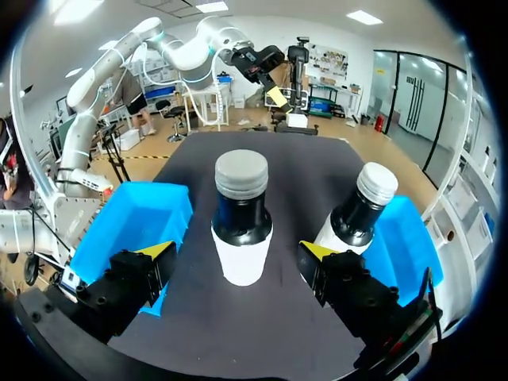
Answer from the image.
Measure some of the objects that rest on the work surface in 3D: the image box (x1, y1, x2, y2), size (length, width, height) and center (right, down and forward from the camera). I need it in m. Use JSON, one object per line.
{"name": "black bottle", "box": [212, 150, 273, 286], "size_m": [0.049, 0.047, 0.195], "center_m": [-0.013, 0.062, 0.172]}

